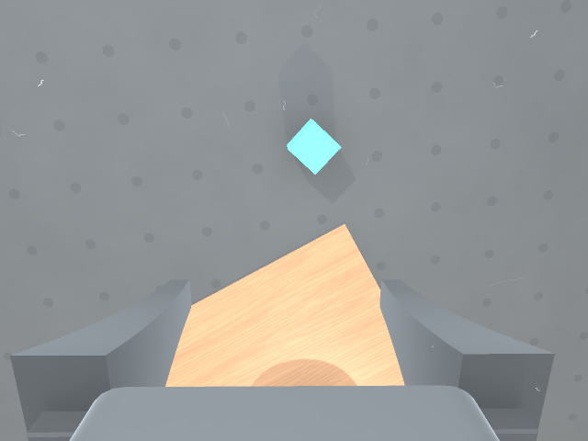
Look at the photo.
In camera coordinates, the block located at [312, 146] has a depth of 31 cm.
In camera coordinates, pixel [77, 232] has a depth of 35 cm.
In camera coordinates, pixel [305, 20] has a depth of 31 cm.
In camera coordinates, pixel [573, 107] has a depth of 34 cm.
